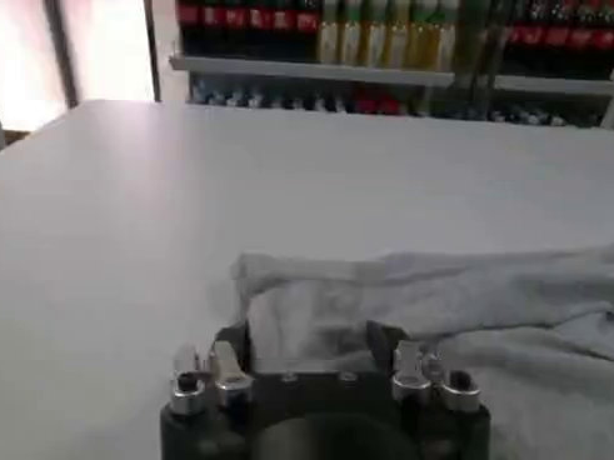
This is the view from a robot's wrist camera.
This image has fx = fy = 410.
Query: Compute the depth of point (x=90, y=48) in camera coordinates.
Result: 1814 mm
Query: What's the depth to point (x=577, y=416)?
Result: 196 mm
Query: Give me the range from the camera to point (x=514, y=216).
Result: 382 mm
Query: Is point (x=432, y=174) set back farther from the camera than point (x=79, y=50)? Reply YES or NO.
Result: NO
